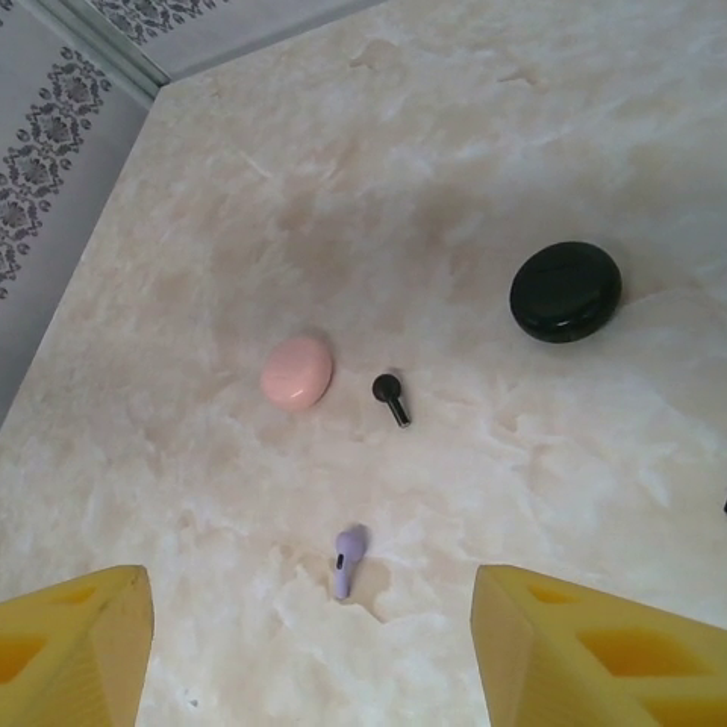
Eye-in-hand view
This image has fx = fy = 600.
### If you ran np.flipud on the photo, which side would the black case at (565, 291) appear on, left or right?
right

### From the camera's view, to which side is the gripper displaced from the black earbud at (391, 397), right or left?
left

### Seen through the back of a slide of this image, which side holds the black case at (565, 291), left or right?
left

